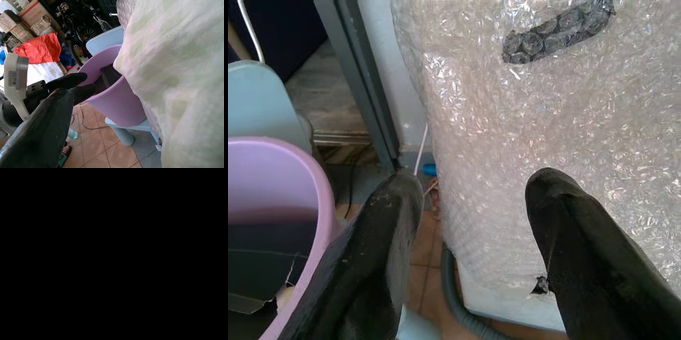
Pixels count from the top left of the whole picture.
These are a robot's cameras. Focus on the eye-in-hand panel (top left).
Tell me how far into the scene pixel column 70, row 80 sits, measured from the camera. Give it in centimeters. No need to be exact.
Depth: 25 centimeters.

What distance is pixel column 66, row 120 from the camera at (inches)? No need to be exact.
It's about 3 inches away.

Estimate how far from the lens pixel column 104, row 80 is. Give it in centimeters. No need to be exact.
It's about 63 centimeters away.

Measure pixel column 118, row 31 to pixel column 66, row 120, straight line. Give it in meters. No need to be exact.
roughly 0.64 meters

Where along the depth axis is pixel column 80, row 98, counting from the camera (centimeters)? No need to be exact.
That's 22 centimeters.

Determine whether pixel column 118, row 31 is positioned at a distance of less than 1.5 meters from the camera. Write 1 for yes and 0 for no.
1

